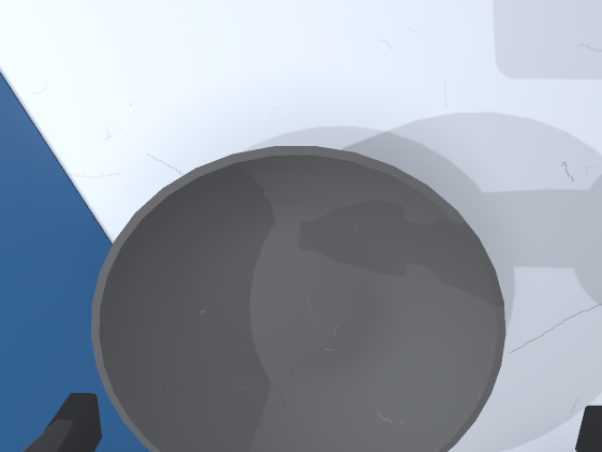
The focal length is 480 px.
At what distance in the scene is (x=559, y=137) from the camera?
0.190 metres

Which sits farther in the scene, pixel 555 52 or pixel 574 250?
pixel 574 250

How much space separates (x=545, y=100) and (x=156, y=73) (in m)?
0.148

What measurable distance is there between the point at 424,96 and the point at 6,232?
180mm

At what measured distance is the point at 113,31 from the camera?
0.177 meters

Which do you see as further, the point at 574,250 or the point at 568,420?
the point at 568,420

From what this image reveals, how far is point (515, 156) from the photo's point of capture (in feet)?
0.631

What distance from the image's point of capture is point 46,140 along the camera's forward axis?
0.190m

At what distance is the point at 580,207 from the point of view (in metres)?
0.200

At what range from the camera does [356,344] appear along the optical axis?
0.215 meters

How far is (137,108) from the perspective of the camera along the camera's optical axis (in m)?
0.186

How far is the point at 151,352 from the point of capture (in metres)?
0.199

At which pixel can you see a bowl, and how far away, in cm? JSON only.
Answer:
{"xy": [297, 319], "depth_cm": 21.1}

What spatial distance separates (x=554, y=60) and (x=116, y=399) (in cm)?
20.9

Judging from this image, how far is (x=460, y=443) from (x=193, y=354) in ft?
0.452

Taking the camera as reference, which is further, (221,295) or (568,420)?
(568,420)

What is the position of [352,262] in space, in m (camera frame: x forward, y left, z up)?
(0.202, -0.021, -0.015)

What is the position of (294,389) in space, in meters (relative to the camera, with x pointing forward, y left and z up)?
(0.223, 0.003, -0.075)
